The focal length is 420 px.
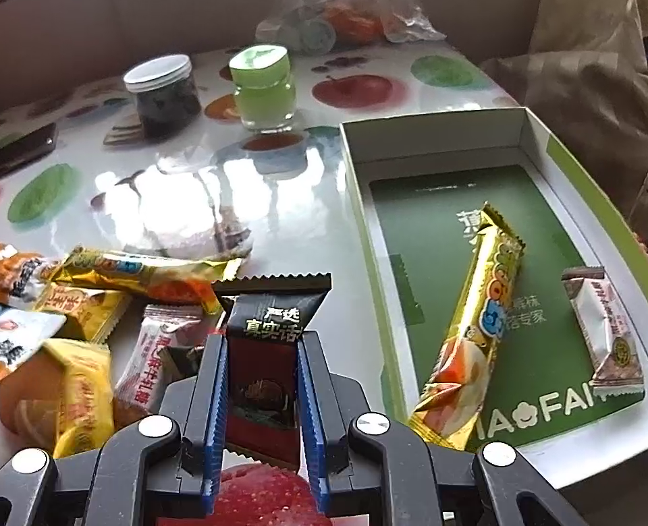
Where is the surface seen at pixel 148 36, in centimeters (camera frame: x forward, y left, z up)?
(53.6, 26.4, 35.7)

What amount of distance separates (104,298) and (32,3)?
0.605 m

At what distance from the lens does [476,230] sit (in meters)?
0.243

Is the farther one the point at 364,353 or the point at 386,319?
the point at 364,353

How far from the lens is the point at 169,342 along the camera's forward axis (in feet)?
0.616

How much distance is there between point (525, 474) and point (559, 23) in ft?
2.374

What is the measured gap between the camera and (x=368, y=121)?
272 millimetres

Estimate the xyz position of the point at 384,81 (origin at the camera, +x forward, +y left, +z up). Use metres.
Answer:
(0.403, -0.068, 0.188)

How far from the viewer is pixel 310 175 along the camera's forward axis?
299mm

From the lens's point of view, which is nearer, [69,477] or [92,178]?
[69,477]

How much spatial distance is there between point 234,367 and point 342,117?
0.289 meters

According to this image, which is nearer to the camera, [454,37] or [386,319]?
[386,319]

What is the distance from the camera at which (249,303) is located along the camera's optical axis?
12.3 centimetres

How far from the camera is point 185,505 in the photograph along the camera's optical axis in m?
0.065

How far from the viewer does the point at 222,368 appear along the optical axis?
0.103 m

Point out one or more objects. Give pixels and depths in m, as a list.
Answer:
- green jar (262, 89): 0.326 m
- black phone (9, 163): 0.366 m
- fruit-print table (178, 197): 0.298 m
- dark jar (165, 96): 0.356 m
- gold bar (475, 318): 0.174 m

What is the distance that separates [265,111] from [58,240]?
0.205 meters

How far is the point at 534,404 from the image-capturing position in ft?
0.547
